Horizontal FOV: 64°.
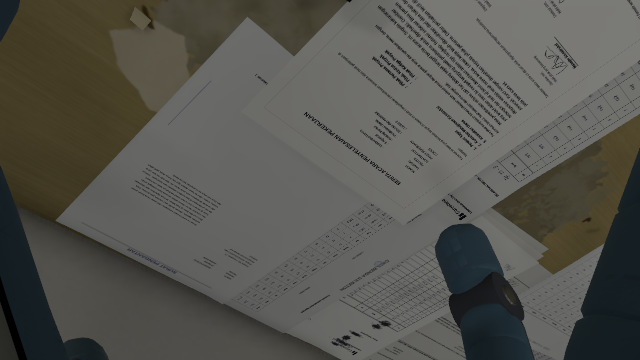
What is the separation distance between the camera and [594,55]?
0.411 metres

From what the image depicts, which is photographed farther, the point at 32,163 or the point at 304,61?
the point at 32,163

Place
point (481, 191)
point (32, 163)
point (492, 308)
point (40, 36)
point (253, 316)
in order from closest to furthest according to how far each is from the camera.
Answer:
1. point (492, 308)
2. point (40, 36)
3. point (32, 163)
4. point (481, 191)
5. point (253, 316)

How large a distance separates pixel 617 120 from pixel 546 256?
189 mm

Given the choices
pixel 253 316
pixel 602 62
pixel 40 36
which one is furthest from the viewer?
pixel 253 316

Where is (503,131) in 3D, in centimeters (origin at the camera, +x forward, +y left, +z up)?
(45.8, -16.5, 4.3)

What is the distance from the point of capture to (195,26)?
0.382 metres

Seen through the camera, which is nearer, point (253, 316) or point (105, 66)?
point (105, 66)

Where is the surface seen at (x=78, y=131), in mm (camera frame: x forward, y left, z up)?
(440, 208, 42)

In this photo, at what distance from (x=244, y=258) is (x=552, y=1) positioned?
38.2 cm

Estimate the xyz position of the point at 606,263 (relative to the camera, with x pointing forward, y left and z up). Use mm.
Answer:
(52, -29, -8)

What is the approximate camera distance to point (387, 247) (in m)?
0.557

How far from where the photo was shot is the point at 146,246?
54.1cm

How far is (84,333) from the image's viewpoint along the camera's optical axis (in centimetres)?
47.2

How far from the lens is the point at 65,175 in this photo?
1.550ft

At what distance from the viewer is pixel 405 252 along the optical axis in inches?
22.14

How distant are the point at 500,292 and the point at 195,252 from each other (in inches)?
17.48

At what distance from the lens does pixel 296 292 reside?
0.604 m

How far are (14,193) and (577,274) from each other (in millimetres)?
616

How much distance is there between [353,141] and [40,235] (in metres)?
0.317

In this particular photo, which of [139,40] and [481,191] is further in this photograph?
[481,191]

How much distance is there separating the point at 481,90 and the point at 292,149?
0.560 ft

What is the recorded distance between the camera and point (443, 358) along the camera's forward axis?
0.725 meters
